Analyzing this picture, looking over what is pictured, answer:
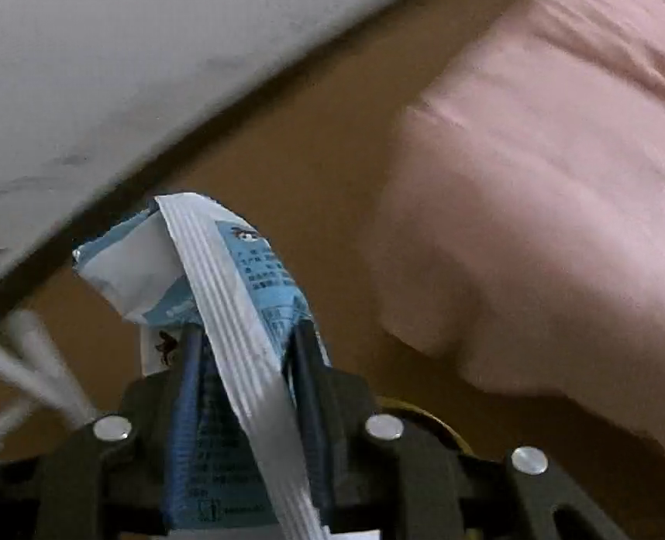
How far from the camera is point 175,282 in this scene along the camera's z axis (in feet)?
0.482

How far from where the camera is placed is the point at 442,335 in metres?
0.557

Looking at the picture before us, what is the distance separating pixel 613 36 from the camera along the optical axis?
58.7 centimetres

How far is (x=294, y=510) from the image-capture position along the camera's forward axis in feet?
0.341

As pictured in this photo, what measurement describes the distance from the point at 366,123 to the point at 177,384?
1.067 m

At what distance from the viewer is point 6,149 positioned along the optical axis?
66.2 centimetres

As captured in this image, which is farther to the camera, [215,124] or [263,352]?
[215,124]

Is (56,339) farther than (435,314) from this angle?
Yes

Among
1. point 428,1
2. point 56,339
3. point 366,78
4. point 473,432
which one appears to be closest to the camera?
point 473,432

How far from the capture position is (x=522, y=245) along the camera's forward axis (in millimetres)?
419

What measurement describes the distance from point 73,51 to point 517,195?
718mm

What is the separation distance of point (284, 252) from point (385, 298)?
0.357 metres

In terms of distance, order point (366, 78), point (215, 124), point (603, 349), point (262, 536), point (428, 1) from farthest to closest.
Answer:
point (428, 1) > point (366, 78) > point (215, 124) > point (603, 349) > point (262, 536)

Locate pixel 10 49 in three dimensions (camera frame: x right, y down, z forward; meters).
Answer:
(-0.495, -0.342, 0.558)

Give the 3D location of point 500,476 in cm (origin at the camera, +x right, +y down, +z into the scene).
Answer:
(3.3, 3.9, 8.0)

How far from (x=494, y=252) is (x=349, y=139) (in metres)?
0.703

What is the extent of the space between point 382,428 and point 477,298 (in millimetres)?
397

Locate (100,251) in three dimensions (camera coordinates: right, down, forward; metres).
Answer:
(-0.081, -0.006, 0.153)

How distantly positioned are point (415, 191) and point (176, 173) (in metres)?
0.707

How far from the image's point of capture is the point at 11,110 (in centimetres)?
62.6

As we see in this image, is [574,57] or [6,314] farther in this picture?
[6,314]

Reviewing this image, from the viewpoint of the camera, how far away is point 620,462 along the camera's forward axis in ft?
2.132

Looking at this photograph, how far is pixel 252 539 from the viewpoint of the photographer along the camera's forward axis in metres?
0.106
